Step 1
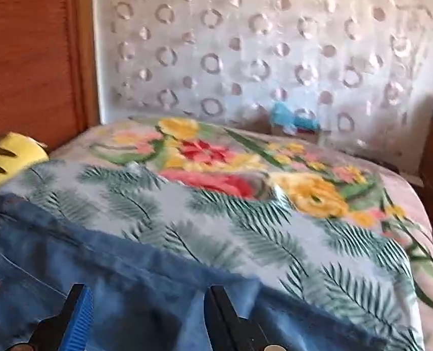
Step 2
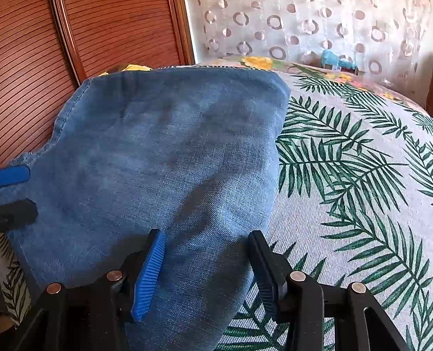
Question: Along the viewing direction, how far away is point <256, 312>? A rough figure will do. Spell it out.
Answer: ten centimetres

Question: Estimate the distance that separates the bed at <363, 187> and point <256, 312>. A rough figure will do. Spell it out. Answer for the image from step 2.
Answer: twelve centimetres

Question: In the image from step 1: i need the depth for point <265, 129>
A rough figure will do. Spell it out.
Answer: two hundred eighteen centimetres

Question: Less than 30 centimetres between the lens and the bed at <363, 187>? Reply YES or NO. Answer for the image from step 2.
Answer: YES

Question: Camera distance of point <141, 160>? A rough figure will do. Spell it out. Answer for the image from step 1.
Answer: one hundred four centimetres

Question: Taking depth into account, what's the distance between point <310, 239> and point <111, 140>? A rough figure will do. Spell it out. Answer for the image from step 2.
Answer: nineteen centimetres

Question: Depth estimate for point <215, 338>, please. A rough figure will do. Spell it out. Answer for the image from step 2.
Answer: eight centimetres

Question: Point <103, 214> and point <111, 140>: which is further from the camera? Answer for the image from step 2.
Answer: point <111, 140>

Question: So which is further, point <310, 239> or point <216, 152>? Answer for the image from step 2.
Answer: point <216, 152>

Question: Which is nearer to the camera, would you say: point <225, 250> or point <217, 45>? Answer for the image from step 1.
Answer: point <225, 250>

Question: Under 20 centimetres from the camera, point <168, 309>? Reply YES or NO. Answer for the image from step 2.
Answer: YES

